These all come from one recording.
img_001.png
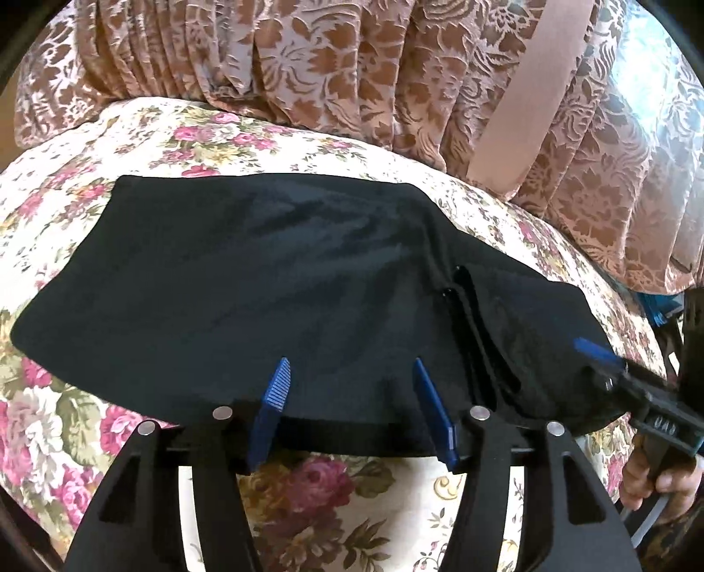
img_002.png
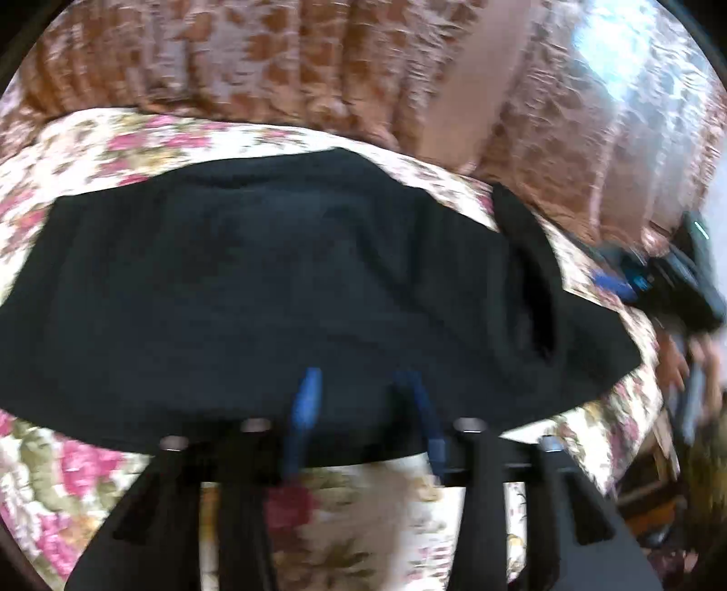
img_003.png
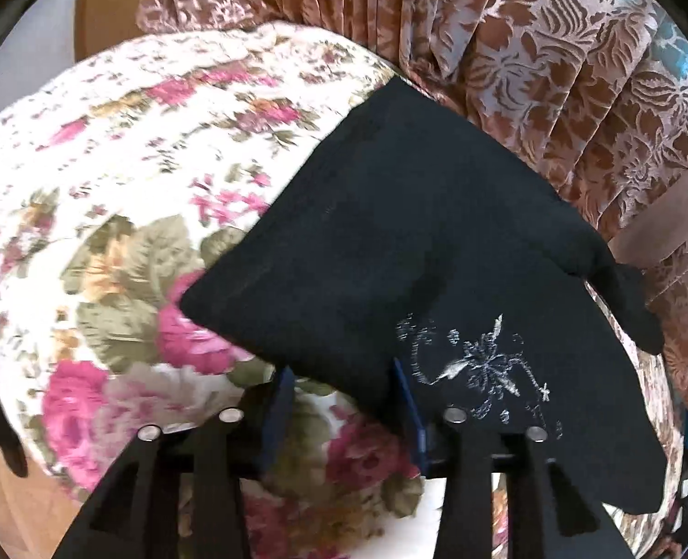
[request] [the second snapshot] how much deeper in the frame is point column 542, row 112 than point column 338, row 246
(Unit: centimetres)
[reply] 20.1 centimetres.
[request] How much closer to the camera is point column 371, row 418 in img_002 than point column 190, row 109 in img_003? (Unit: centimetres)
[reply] 6.1 centimetres.
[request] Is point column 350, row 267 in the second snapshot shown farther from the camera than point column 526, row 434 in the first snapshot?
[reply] Yes.
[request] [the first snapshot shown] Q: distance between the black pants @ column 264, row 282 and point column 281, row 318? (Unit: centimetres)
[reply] 2.7 centimetres.
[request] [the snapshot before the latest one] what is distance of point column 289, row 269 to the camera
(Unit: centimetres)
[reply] 16.8 centimetres.
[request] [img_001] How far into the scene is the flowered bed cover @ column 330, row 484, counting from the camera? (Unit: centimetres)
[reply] 11.5 centimetres.
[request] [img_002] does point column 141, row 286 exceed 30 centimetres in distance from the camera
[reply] No.
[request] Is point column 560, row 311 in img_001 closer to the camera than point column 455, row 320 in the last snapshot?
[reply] No.
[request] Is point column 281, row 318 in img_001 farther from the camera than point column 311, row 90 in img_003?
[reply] No.
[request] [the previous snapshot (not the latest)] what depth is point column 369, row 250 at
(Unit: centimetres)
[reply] 19.7 centimetres.
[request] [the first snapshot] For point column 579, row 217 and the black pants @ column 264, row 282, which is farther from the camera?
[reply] Point column 579, row 217.
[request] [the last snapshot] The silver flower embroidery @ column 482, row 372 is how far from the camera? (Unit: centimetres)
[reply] 14.5 centimetres.
